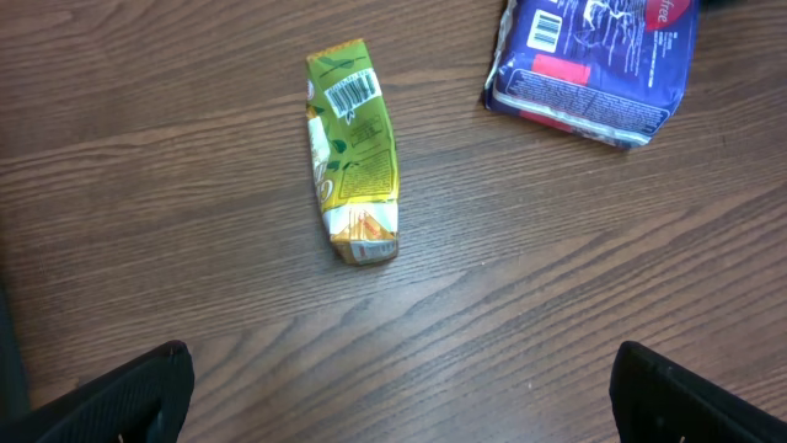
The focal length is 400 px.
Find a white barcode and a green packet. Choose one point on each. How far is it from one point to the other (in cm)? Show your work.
White barcode: pixel (545, 28), depth ~ 27.8 cm
Green packet: pixel (351, 133), depth ~ 23.9 cm
Offset across the image ~ 15.6 cm
Depth offset = 27.8 - 23.9 = 3.9 cm
Straight-line distance = sqrt(offset across the image**2 + depth offset**2) = sqrt(15.6**2 + 3.9**2) = 16.1 cm
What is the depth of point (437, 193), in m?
0.289
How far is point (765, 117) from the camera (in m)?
0.321
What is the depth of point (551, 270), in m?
0.277
